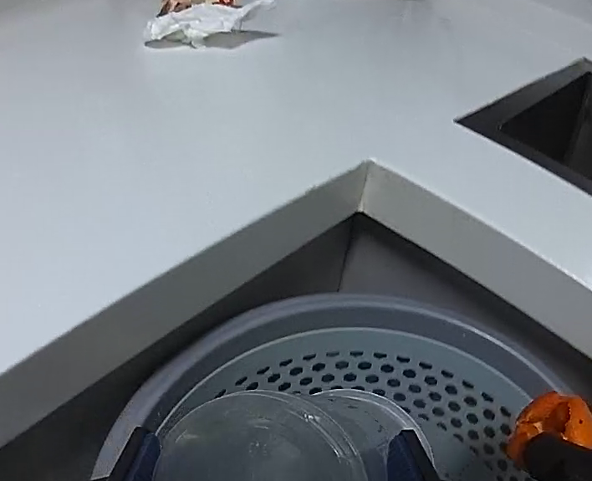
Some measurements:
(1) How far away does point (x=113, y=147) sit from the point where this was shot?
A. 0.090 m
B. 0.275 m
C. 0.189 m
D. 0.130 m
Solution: B
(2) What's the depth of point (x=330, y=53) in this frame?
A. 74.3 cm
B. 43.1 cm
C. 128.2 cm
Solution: B
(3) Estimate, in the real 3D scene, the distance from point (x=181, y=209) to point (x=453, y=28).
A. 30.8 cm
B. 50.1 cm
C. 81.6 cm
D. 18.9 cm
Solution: B
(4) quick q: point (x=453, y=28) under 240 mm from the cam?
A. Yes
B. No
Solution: B
